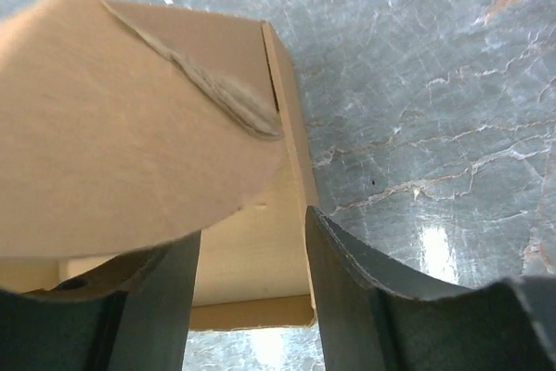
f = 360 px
Euclidean distance to the box at <233, 270> from fingertips (cm)	14.4
